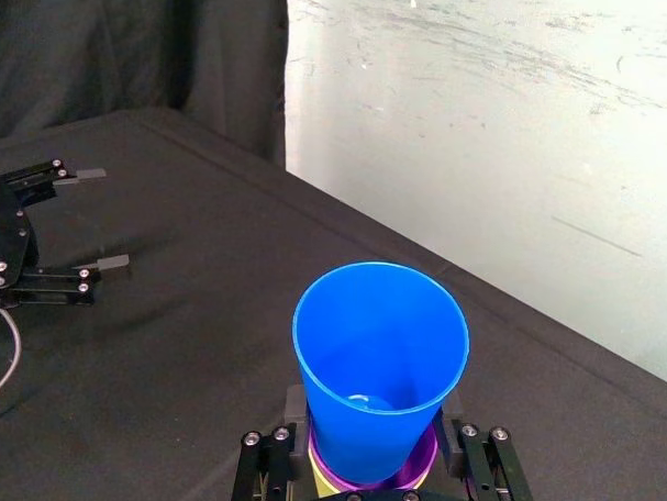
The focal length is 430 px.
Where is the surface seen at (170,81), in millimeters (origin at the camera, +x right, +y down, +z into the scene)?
(-281, -291, 758)

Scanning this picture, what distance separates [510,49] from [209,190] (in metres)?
0.439

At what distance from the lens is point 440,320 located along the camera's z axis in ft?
0.526

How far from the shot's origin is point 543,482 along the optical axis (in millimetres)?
282

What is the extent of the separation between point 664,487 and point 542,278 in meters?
0.427

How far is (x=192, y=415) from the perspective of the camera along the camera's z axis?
0.309 meters

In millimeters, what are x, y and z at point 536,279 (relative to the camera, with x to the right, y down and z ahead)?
(327, 47, 686)

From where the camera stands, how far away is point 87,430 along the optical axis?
0.973ft

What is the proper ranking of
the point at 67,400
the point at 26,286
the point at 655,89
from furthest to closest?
the point at 655,89 → the point at 67,400 → the point at 26,286

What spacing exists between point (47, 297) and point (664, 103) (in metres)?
0.621

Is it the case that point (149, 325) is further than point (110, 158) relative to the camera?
No

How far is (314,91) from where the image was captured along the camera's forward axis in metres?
0.878

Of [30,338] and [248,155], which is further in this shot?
[248,155]

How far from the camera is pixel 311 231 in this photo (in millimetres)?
491

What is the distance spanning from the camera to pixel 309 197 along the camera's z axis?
0.548 m

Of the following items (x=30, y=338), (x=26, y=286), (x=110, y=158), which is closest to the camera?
(x=26, y=286)

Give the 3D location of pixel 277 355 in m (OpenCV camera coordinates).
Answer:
(-0.046, 0.086, 0.355)

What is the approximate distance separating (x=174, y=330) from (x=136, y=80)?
519 mm

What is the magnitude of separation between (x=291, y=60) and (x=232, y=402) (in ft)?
2.487

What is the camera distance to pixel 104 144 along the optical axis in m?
0.630

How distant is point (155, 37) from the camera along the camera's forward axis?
27.18 inches

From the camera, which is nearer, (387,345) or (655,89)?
(387,345)

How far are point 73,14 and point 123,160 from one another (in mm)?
215
